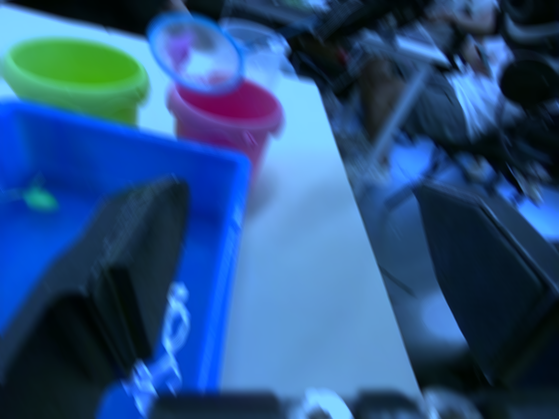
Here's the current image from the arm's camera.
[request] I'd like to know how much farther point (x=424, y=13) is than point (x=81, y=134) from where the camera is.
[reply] Looks like 4.0 cm.
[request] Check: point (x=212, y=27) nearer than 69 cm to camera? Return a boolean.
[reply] True
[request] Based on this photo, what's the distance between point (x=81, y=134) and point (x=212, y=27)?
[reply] It comes to 13.4 cm.
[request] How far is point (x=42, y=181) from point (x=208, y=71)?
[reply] 16.4 cm
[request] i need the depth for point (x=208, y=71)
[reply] 29.2 cm from the camera.
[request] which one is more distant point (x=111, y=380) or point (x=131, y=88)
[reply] Point (x=131, y=88), it's more distant.
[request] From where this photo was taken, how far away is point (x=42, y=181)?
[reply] Depth: 28.0 cm.
